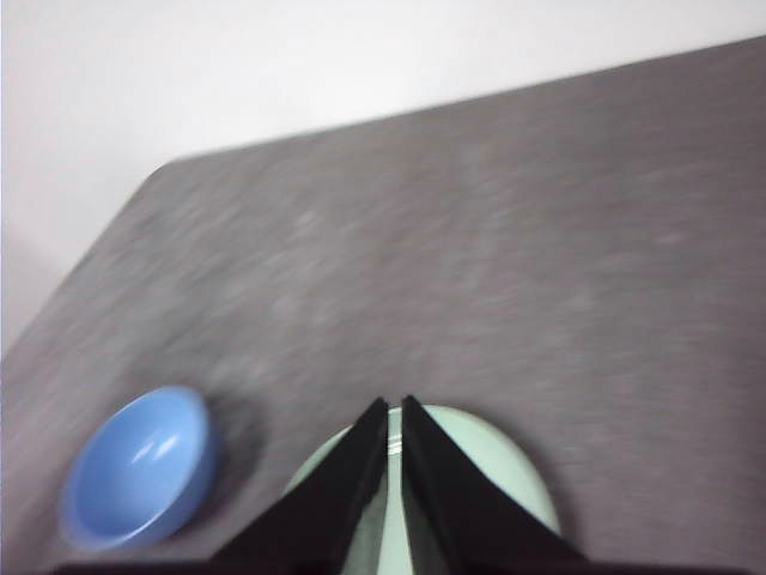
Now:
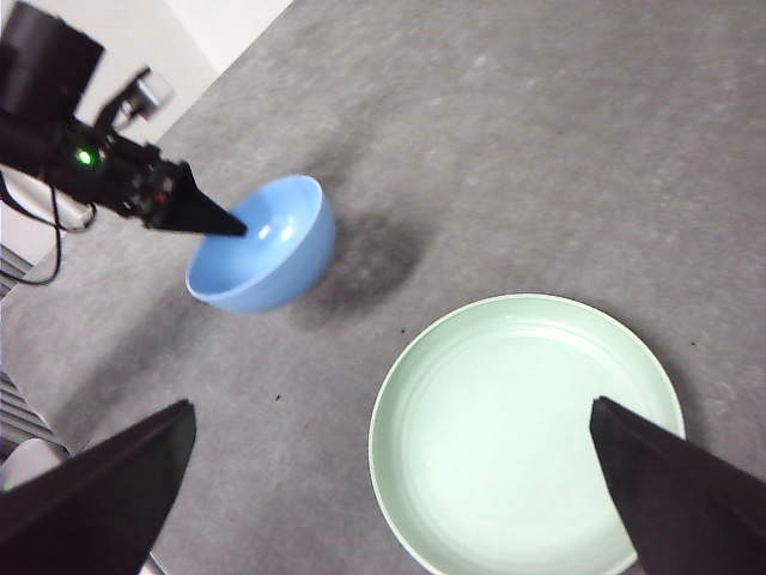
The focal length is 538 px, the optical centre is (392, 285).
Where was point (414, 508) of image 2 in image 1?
out of view
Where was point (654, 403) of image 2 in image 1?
[514, 480]
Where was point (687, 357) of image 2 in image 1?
[531, 429]
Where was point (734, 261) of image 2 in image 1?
[543, 335]
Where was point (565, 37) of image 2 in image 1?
[370, 186]
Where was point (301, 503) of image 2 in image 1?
out of view
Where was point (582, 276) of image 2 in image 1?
[430, 381]
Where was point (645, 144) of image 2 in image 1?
[452, 257]
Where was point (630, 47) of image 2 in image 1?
[421, 184]
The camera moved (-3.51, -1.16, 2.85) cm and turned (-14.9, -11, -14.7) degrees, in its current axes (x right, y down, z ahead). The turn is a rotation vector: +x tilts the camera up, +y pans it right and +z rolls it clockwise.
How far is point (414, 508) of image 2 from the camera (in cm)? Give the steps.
In image 1: out of view, so can't triangulate
Depth by eye ≈ 35.9 cm
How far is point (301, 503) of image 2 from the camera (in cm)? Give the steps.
In image 1: out of view, so can't triangulate
Depth by eye ≈ 40.1 cm
